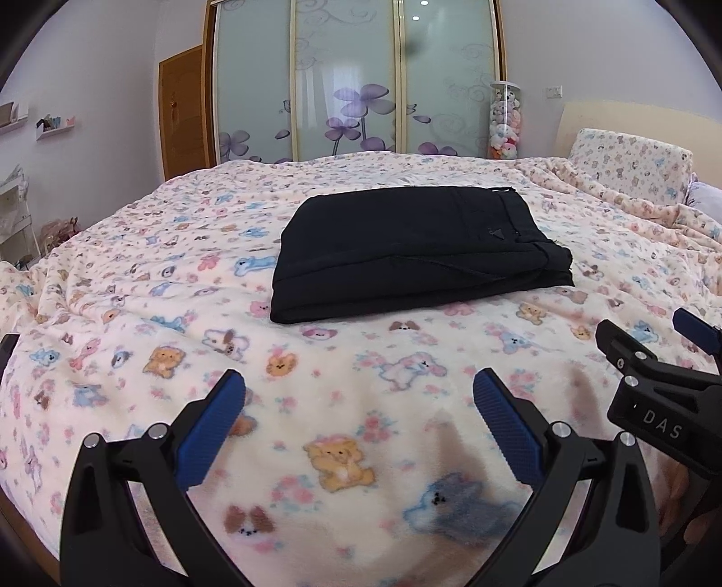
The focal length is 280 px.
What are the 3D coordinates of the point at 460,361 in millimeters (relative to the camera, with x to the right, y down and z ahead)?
(63, 42, 165)

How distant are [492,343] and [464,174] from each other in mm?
848

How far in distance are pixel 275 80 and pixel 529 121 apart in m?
1.990

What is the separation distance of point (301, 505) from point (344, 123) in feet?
7.565

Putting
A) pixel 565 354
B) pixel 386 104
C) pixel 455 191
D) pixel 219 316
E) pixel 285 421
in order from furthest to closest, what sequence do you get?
1. pixel 386 104
2. pixel 455 191
3. pixel 219 316
4. pixel 565 354
5. pixel 285 421

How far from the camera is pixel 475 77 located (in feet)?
5.318

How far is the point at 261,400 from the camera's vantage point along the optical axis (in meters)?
0.136

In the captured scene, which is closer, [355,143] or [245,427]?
[245,427]

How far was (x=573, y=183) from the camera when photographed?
770 millimetres

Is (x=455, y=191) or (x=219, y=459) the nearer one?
(x=219, y=459)

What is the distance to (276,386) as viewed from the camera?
0.148 metres

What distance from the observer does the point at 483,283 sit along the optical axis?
233 millimetres

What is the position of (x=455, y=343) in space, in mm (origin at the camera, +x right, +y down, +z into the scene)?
(67, 34, 186)

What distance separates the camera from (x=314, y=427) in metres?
0.123

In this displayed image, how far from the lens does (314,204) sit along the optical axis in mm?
321

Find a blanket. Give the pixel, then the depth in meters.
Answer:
(136, 289), 0.265 meters

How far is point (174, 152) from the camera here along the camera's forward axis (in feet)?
7.716

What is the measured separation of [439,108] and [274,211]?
6.724 ft
